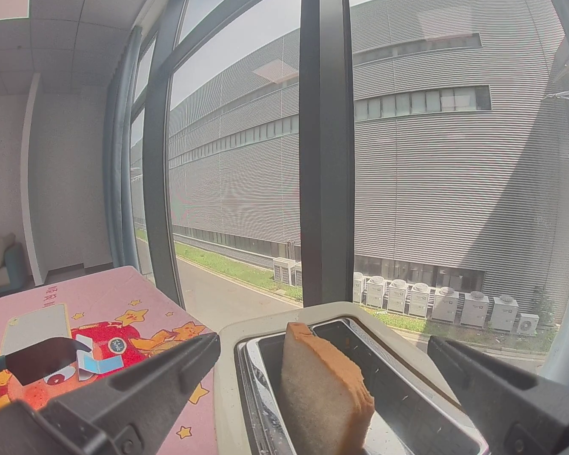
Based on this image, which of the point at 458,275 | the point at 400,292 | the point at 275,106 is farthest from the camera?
the point at 275,106

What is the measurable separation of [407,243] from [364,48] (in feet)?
1.673

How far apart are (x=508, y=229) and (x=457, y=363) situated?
0.426 metres

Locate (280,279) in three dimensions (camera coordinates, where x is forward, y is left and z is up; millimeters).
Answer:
(779, 16, -185)

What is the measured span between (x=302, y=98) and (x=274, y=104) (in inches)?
8.69

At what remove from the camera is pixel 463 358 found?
0.192 ft

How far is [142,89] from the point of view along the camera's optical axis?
5.990ft

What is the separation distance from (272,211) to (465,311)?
627 millimetres

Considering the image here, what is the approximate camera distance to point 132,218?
2012 mm

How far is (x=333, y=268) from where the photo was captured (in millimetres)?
542

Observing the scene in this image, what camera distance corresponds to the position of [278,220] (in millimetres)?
736

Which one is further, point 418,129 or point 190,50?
point 190,50

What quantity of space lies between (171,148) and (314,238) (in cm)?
131.1

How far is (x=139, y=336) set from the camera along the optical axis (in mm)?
390

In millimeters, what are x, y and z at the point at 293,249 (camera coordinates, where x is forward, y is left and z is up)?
(707, -29, -71)

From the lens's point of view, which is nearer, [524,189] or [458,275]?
[524,189]

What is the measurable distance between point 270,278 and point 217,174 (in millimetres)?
516

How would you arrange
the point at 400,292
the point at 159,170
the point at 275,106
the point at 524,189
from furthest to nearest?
the point at 159,170, the point at 275,106, the point at 400,292, the point at 524,189

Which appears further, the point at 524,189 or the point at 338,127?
the point at 338,127

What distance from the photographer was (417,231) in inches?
16.73

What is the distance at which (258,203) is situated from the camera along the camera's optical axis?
0.798m

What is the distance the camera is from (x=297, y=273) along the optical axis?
0.703m

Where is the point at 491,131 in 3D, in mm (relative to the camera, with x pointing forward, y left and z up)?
(288, -389, 193)
